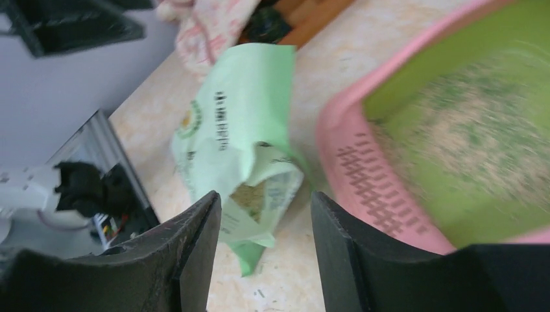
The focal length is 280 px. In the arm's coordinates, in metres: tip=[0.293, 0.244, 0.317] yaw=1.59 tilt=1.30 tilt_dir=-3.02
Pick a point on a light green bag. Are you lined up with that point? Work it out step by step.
Light green bag: pixel (231, 152)
Going straight down, the gripper lands at: (342, 249)
Offset right in the picture: about -0.084 m
Offset up in the picture: about 0.086 m
Picture right, in the arm's axes = (cos(yaw), sin(yaw)) = (cos(1.59), sin(1.59)) = (-0.019, 1.000)
Picture up, in the arm's axes = (-sin(yaw), cos(yaw)) = (-1.000, -0.019)
Move = offset right * picture right + offset up * picture up = -0.084 * (-0.019, 1.000) + 0.086 * (-1.000, -0.019) = (-0.084, -0.086) m
Goal = tip + move = (0.293, 0.244) + (-0.084, -0.086) = (0.209, 0.158) m
Length of the move = sqrt((-0.084)^2 + (-0.086)^2) = 0.120 m
Lined up (within 0.02 m)? 0.120 >= 0.02, so no
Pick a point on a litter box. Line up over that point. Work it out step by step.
Litter box: pixel (478, 58)
Going straight down, the gripper lands at: (342, 249)
Offset right in the picture: about 0.229 m
Offset up in the picture: about 0.261 m
Picture right, in the arm's axes = (cos(yaw), sin(yaw)) = (cos(1.59), sin(1.59)) = (-0.019, 1.000)
Picture up, in the arm's axes = (-sin(yaw), cos(yaw)) = (-1.000, -0.019)
Move = offset right * picture right + offset up * picture up = 0.229 * (-0.019, 1.000) + 0.261 * (-1.000, -0.019) = (-0.265, 0.224) m
Goal = tip + move = (0.293, 0.244) + (-0.265, 0.224) = (0.028, 0.468) m
Length of the move = sqrt((-0.265)^2 + 0.224^2) = 0.347 m
Lined up before moving (within 0.02 m)? 0.347 >= 0.02, so no
